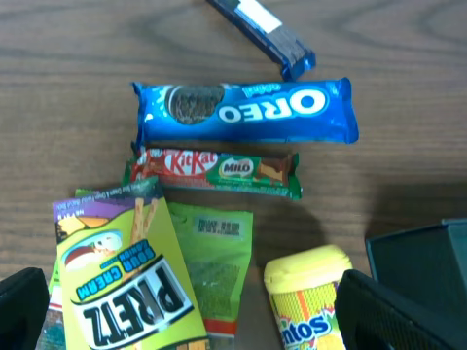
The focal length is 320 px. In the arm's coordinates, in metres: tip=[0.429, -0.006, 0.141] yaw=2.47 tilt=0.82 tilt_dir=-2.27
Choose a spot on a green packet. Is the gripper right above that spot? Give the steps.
Green packet: pixel (213, 231)
Where the gripper would land: (183, 291)
Error right in the image ≈ 0.024 m
Error up in the image ≈ 0.044 m
Image right, in the arm's axes = (cos(yaw), sin(yaw)) = (cos(2.47), sin(2.47)) = (-0.783, 0.622)
Image up, in the arm's axes = (-sin(yaw), cos(yaw)) = (-0.622, -0.783)
Move = error right × image right + error up × image up = 0.024 × (-0.783, 0.622) + 0.044 × (-0.622, -0.783) = (-0.046, -0.020) m
Goal = tip + move = (0.429, -0.006) + (-0.046, -0.020) = (0.383, -0.026) m
Length of the move = √((-0.046)² + (-0.020)²) = 0.050 m
Lined up (within 0.02 m)? 0.050 ≥ 0.02, so no
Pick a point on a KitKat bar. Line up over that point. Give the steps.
KitKat bar: pixel (188, 169)
Where the gripper would land: (183, 291)
Error right in the image ≈ 0.002 m
Error up in the image ≈ 0.089 m
Image right, in the arm's axes = (cos(yaw), sin(yaw)) = (cos(2.47), sin(2.47)) = (-0.783, 0.622)
Image up, in the arm's axes = (-sin(yaw), cos(yaw)) = (-0.622, -0.783)
Move = error right × image right + error up × image up = 0.002 × (-0.783, 0.622) + 0.089 × (-0.622, -0.783) = (-0.057, -0.068) m
Goal = tip + move = (0.429, -0.006) + (-0.057, -0.068) = (0.372, -0.074) m
Length of the move = √((-0.057)² + (-0.068)²) = 0.089 m
Lined up before the move (within 0.02 m)? 0.089 ≥ 0.02, so no
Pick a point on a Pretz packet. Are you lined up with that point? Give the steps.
Pretz packet: pixel (131, 310)
Where the gripper would land: (183, 291)
Error right in the image ≈ -0.031 m
Error up in the image ≈ -0.011 m
Image right, in the arm's axes = (cos(yaw), sin(yaw)) = (cos(2.47), sin(2.47)) = (-0.783, 0.622)
Image up, in the arm's axes = (-sin(yaw), cos(yaw)) = (-0.622, -0.783)
Move = error right × image right + error up × image up = -0.031 × (-0.783, 0.622) + (-0.011) × (-0.622, -0.783) = (0.031, -0.011) m
Goal = tip + move = (0.429, -0.006) + (0.031, -0.011) = (0.460, -0.017) m
Length of the move = √(0.031² + (-0.011)²) = 0.033 m
Lined up (within 0.02 m)? 0.033 ≥ 0.02, so no
